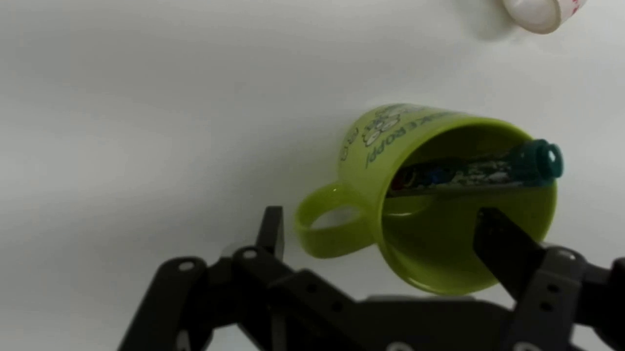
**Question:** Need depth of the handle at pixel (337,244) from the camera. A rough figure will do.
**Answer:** About 19 centimetres.

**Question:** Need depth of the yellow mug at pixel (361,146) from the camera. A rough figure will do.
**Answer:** About 20 centimetres.

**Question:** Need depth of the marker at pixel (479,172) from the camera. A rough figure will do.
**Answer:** About 17 centimetres.

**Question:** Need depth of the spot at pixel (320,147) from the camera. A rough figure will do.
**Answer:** About 24 centimetres.

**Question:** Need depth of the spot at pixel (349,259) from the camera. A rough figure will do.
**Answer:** About 27 centimetres.

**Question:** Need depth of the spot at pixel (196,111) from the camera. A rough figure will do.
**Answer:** About 23 centimetres.

